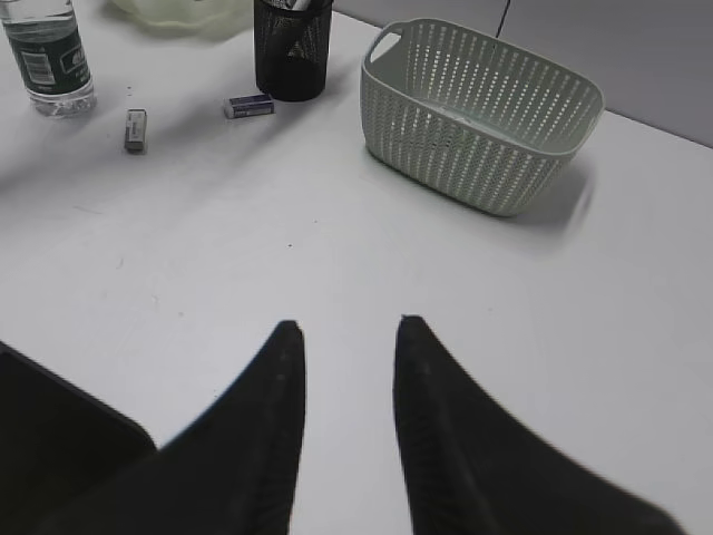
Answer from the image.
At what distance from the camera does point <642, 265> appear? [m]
0.486 m.
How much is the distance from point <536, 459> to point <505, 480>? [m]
0.007 m.
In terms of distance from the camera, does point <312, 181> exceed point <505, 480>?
Yes.
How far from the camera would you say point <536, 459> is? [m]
0.069 m.
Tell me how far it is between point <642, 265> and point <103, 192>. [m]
0.473 m.
